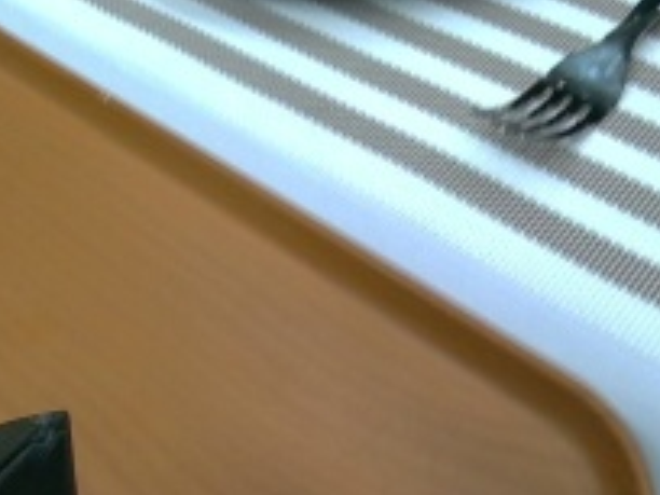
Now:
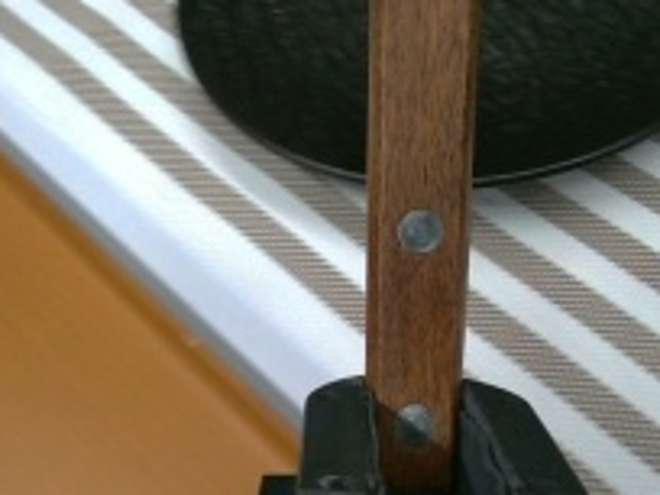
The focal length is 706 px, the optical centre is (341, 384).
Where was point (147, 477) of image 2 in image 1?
[57, 229]
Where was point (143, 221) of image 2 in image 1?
[57, 35]
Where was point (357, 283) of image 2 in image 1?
[273, 66]
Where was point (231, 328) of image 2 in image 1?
[147, 109]
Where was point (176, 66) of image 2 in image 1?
out of view
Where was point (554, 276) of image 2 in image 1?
[464, 47]
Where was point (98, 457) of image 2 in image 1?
[4, 218]
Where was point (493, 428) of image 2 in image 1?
on the gripper
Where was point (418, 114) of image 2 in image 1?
out of view
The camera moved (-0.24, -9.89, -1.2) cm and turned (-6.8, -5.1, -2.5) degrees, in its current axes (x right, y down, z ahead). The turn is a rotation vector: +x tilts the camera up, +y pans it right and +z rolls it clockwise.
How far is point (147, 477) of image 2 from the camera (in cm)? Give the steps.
In image 1: (57, 229)
Lens distortion: small
Corrected for the turn = (57, 229) rotated by (6.8, 5.1, 2.5) degrees = (128, 134)
Parallax in y = 134 − 477 = -343 px
Pixels from centre = 134 − 384 = -250 px
Depth = (focal length × move down − pixels from centre × move ahead) / parallax = (706 × (-9.89) − (-250) × (-1.2)) / (-343) = (-6982.34 − 300) / (-343) = -7282.34 / (-343) = 21.2 cm
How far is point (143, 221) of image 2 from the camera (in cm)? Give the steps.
In image 1: (57, 35)
Lens distortion: small
Corrected for the turn = (57, 35) rotated by (6.8, 5.1, 2.5) degrees = (129, -75)
Parallax in y = -75 − 221 = -296 px
Pixels from centre = -75 − 384 = -459 px
Depth = (focal length × move down − pixels from centre × move ahead) / parallax = (706 × (-9.89) − (-459) × (-1.2)) / (-296) = (-6982.34 − 550.8) / (-296) = -7533.14 / (-296) = 25.4 cm
